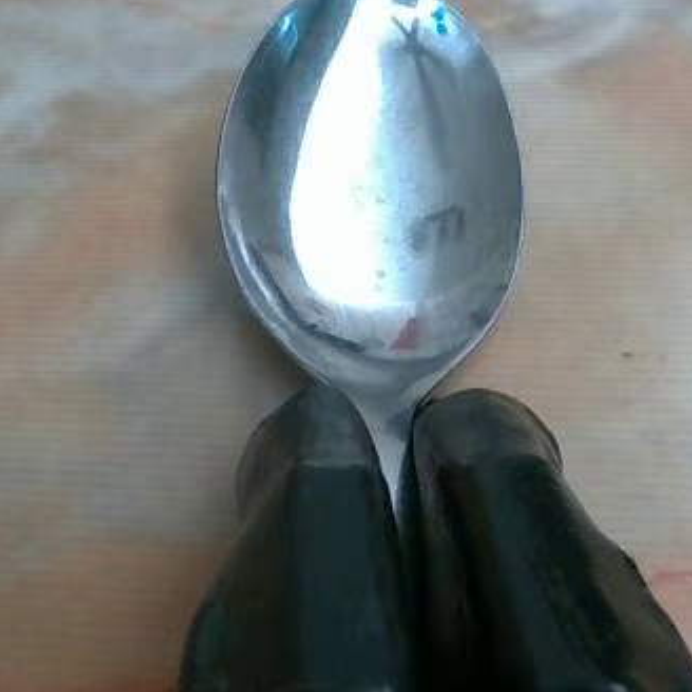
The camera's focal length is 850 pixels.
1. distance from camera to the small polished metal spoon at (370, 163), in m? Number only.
0.122
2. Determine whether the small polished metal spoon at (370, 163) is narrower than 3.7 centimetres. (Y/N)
N
